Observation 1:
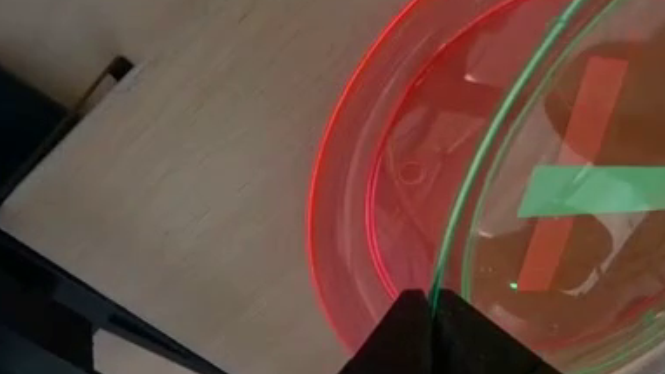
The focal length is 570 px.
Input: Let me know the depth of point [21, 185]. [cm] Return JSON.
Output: {"estimate_cm": 15}
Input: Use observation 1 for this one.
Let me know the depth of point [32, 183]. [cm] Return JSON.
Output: {"estimate_cm": 15}
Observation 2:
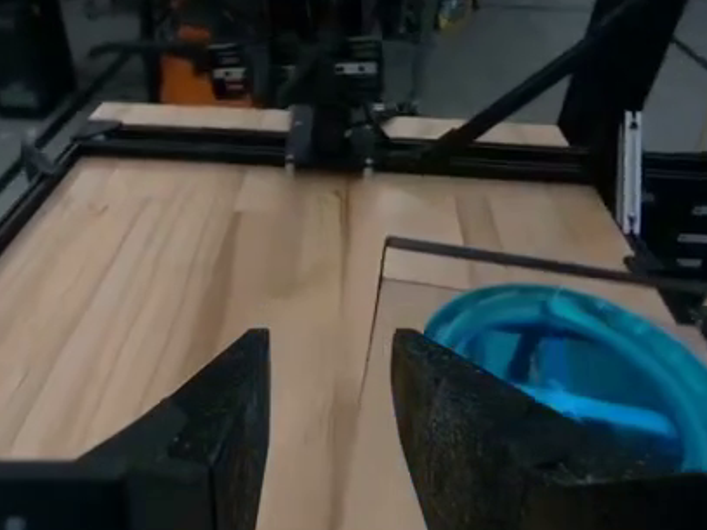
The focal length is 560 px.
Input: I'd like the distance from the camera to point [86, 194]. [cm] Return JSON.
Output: {"estimate_cm": 71}
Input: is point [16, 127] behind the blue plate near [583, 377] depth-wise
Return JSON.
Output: {"estimate": true}
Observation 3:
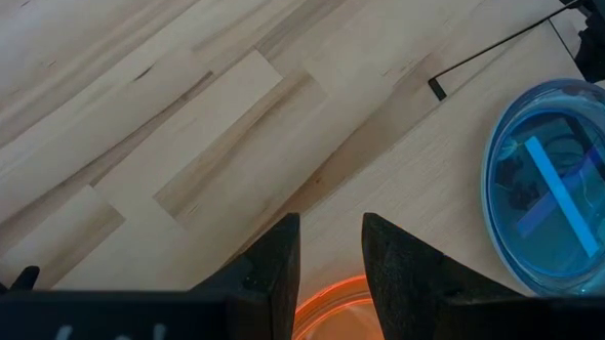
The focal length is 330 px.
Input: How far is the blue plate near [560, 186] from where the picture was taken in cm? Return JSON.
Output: {"estimate_cm": 24}
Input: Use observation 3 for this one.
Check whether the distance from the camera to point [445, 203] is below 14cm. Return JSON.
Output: {"estimate": false}
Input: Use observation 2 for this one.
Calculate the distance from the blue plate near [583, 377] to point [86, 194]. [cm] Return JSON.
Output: {"estimate_cm": 64}
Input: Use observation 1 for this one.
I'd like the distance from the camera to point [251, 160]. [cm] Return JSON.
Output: {"estimate_cm": 15}
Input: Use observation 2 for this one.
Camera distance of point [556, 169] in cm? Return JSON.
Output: {"estimate_cm": 82}
